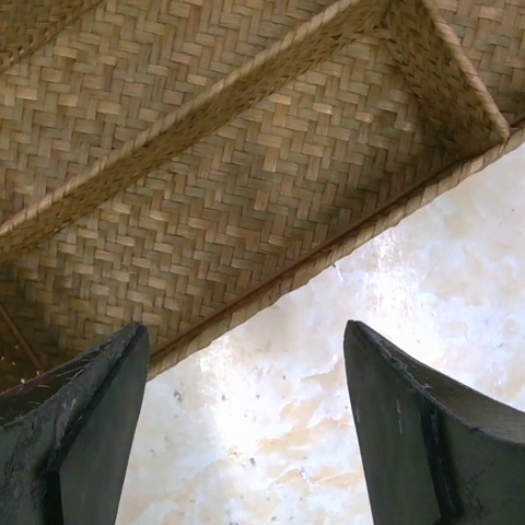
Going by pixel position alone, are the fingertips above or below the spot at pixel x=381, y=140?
Below
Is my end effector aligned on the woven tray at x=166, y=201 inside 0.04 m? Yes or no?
No
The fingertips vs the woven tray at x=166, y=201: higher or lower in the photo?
Lower
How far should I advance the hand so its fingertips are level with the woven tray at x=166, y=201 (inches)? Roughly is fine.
4
